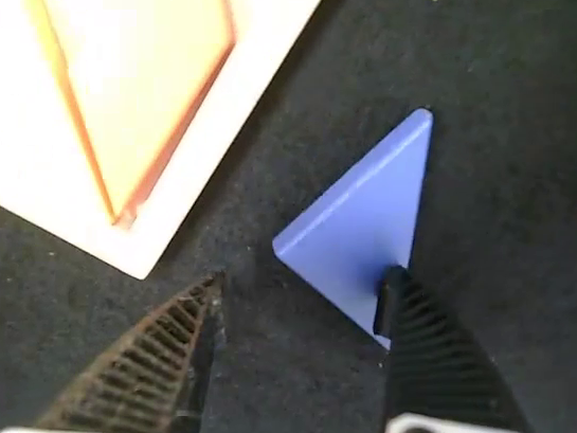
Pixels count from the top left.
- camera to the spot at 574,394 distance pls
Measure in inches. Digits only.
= 6.0
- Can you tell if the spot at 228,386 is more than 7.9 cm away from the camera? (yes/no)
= Yes.
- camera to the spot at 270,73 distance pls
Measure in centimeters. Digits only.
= 10.5
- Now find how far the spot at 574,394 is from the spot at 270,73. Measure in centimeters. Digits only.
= 13.4
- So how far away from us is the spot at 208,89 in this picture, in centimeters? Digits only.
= 10.6
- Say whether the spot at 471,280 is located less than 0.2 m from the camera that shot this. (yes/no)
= Yes.
